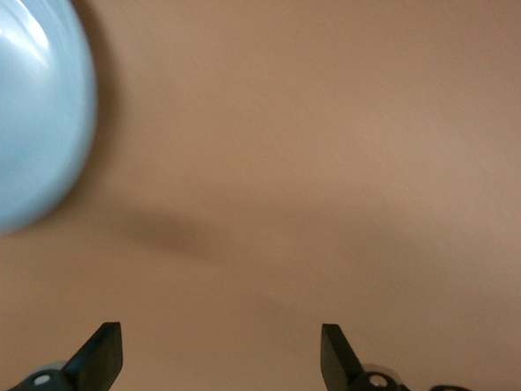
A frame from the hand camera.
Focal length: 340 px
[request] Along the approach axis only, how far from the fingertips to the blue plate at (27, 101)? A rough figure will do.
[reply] Approximately 3 inches.
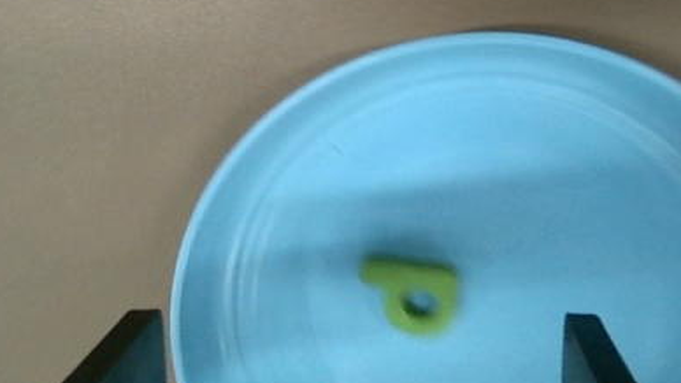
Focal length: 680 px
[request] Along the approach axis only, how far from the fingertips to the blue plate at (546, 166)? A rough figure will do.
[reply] Approximately 2 inches.
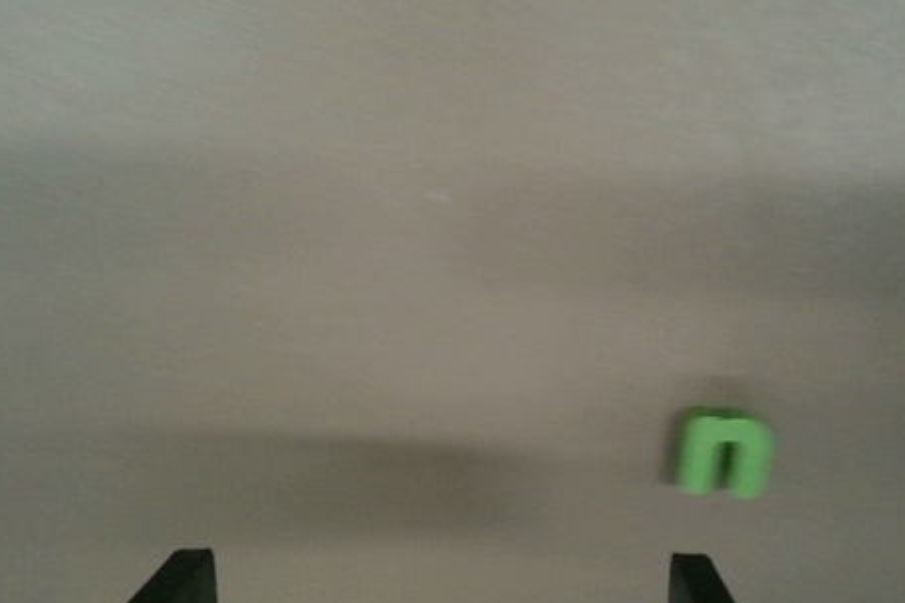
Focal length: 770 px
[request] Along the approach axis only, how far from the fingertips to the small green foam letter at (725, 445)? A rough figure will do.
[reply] Approximately 2 inches.
